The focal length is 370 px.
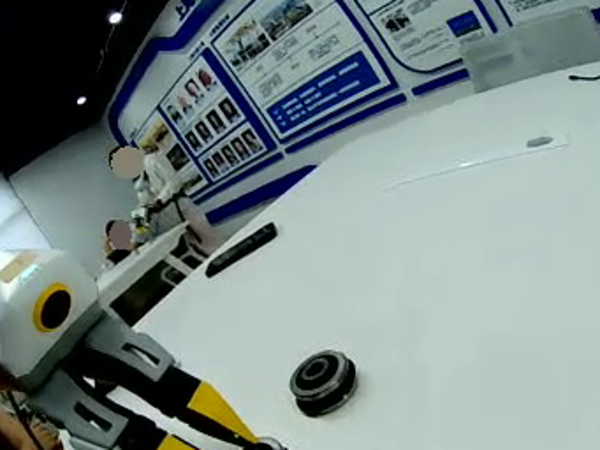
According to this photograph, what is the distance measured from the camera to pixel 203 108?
311.5 cm

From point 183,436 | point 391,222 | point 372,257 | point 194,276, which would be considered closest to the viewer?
point 183,436

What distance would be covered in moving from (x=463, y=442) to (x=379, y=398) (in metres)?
0.067

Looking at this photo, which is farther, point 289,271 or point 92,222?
point 92,222

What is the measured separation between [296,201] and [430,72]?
1649mm

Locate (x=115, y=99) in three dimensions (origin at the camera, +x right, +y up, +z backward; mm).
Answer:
(-2041, 1538, -3753)

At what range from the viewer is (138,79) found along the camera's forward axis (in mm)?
3358

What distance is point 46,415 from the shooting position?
0.494ft

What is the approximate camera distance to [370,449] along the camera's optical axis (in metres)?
0.167

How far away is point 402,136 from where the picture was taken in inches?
35.14

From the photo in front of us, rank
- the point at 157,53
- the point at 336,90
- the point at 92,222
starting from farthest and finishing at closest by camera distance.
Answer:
the point at 92,222, the point at 157,53, the point at 336,90

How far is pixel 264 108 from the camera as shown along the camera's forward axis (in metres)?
2.795

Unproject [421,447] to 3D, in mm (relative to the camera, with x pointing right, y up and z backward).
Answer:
(63, -105, -152)

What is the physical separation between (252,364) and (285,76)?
2.530m

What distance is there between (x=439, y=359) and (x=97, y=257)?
14.185 feet

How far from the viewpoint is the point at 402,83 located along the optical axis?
7.041 feet

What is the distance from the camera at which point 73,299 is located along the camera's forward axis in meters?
0.170

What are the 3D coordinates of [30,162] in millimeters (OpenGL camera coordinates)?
(-3150, 916, -3596)

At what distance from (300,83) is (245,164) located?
990 millimetres

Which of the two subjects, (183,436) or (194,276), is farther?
(194,276)

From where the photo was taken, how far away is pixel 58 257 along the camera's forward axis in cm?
16.4

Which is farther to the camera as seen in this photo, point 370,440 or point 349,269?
point 349,269

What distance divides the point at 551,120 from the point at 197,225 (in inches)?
89.37
